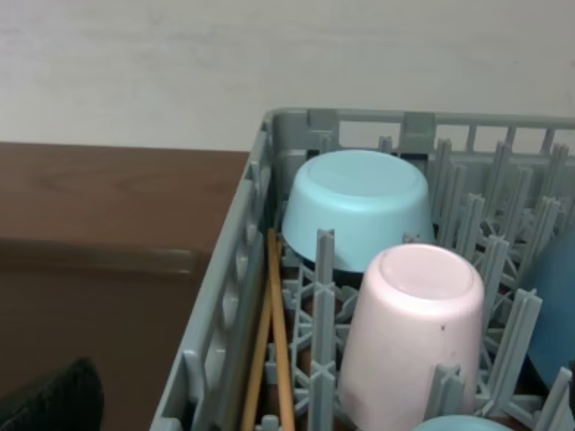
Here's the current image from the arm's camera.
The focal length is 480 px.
Relative to the camera, pixel (178, 104) sits at a depth of 24.1 in.
Pixel (439, 408) and pixel (310, 148) are 12.1 in apart.
In camera coordinates, pixel (170, 289) has a depth of 15.2 in.
In this image, the depth of pixel (310, 148) is roughly 18.3 in.
The depth of pixel (439, 408) is 7.9 in.
The depth at pixel (150, 150) is 25.0 in.
